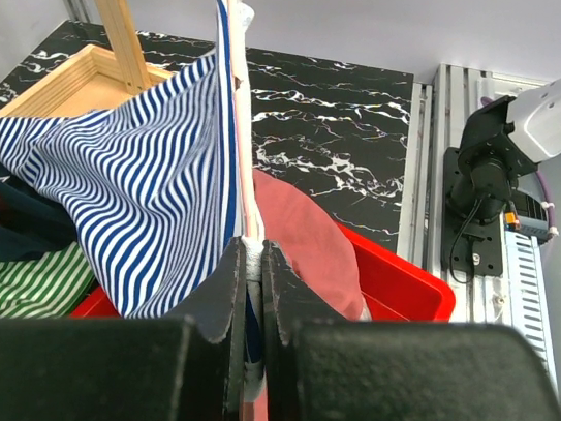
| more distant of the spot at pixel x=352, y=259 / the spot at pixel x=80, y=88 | The spot at pixel x=80, y=88 |
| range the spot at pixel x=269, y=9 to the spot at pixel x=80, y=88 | 36 cm |
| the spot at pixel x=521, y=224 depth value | 53 cm |
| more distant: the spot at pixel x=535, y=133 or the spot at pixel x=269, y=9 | The spot at pixel x=269, y=9 |
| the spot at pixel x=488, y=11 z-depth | 64 cm |
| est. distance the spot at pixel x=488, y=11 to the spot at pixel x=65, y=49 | 75 cm |
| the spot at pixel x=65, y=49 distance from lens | 74 cm |
